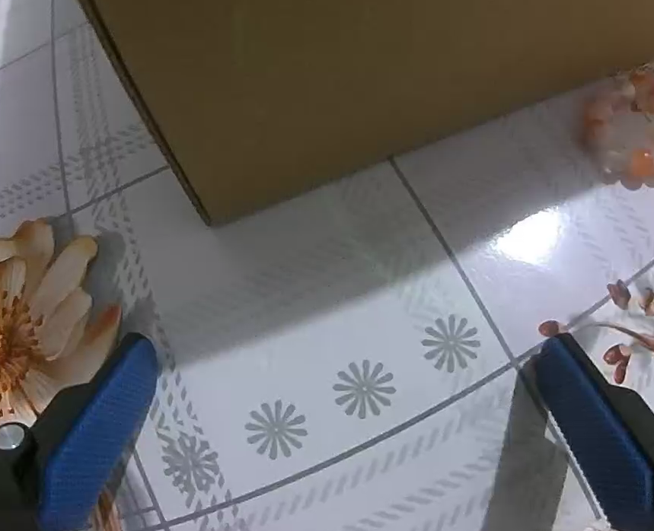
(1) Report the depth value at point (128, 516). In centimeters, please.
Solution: around 10.2 centimeters
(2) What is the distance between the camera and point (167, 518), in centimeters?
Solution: around 10.3 centimeters
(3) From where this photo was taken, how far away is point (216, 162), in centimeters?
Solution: around 10.3 centimeters
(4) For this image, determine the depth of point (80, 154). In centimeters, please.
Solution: around 14.2 centimeters
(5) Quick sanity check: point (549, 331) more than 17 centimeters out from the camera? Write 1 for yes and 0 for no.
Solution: 0
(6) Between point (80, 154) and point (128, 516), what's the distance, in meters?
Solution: around 0.116 meters
